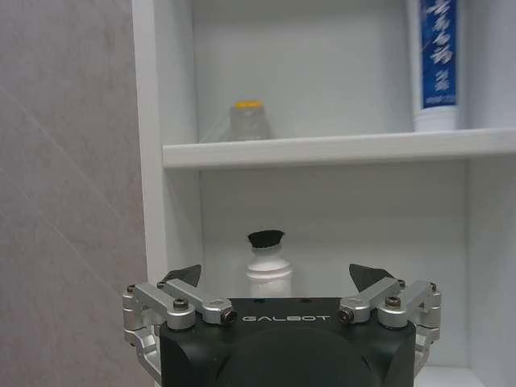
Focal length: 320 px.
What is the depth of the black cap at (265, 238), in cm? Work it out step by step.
Physical size ≈ 2.8 cm
Opposite edges: (250, 242), (282, 235)
Apparent size = √((282 - 250)² + (242 - 235)²) = 33 px
Depth = focal length · physical size / apparent size = 320 · 2.8 / 33 = 27.2 cm
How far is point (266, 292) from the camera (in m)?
0.26
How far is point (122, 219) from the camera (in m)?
0.36
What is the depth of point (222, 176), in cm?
33.2
